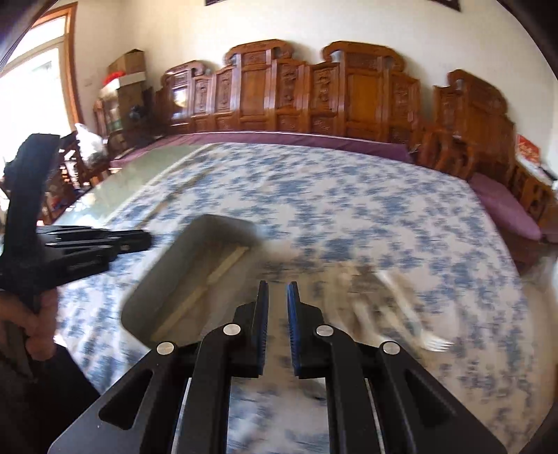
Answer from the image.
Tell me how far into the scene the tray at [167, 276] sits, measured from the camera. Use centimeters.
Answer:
Approximately 27.4 centimeters.
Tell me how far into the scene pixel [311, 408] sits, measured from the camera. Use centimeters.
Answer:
Approximately 16.2 centimeters.
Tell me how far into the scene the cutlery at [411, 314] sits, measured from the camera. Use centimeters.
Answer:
Approximately 22.6 centimeters.
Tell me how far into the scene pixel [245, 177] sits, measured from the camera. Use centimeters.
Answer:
Approximately 52.9 centimeters.
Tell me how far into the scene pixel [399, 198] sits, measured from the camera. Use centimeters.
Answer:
Approximately 43.4 centimeters.
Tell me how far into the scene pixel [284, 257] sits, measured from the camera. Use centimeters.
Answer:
Approximately 32.1 centimeters.
